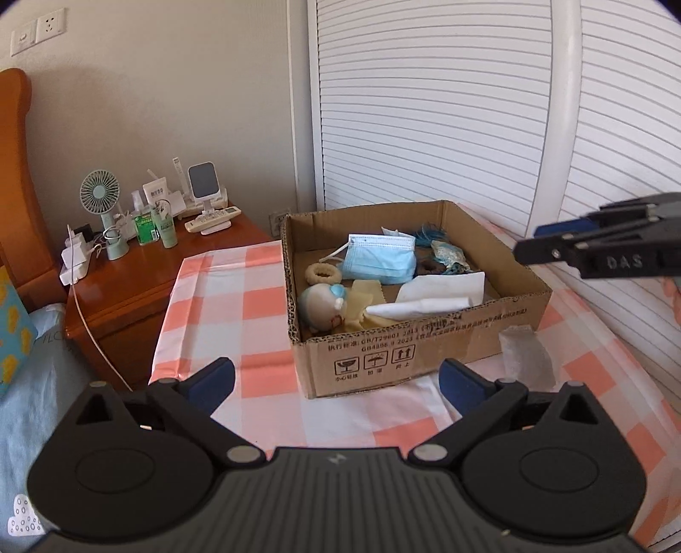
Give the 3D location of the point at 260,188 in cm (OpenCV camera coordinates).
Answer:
(-25.3, -32.1, 100.3)

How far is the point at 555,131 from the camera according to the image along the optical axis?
361 mm

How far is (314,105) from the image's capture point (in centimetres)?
90.8

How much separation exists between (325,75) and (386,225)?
2.135 feet

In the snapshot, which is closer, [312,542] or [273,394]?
[312,542]

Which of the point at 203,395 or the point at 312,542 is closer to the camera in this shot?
the point at 312,542

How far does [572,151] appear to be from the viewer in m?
0.35

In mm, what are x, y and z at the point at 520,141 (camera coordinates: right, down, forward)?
(328, -255, 455)

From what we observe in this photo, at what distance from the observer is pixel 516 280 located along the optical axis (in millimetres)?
320

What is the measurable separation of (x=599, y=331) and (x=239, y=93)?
1022mm

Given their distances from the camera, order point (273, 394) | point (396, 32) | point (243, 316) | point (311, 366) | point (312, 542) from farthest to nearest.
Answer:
point (396, 32)
point (243, 316)
point (273, 394)
point (311, 366)
point (312, 542)

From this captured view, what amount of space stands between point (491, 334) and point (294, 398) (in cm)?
19.4

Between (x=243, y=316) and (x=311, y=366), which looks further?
(x=243, y=316)

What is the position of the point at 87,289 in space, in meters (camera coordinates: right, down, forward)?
(-0.532, 0.008, 0.525)

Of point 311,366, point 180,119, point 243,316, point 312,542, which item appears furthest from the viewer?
point 180,119

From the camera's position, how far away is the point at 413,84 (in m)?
0.59

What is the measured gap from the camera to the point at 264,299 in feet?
1.30

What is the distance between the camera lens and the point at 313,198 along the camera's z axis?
111.6 centimetres

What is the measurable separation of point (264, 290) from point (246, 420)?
0.630 feet

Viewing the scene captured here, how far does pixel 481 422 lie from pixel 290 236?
38.2 centimetres

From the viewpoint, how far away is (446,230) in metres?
0.48

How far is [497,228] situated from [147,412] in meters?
0.60

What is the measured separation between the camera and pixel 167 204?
1.946ft
